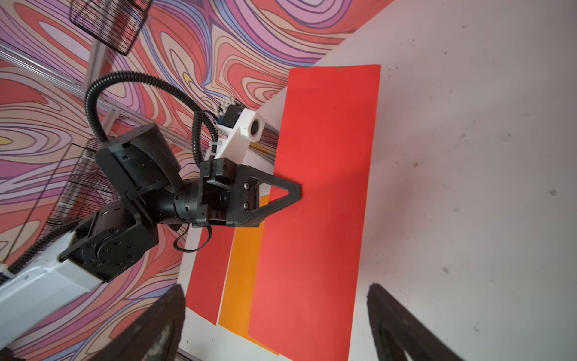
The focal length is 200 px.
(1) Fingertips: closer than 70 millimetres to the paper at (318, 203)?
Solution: No
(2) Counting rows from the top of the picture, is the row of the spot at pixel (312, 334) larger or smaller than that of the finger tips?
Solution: Larger
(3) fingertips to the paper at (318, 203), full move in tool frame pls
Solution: Right: 42 millimetres, down: 32 millimetres, forward: 124 millimetres
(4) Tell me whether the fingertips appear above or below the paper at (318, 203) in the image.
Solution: Below
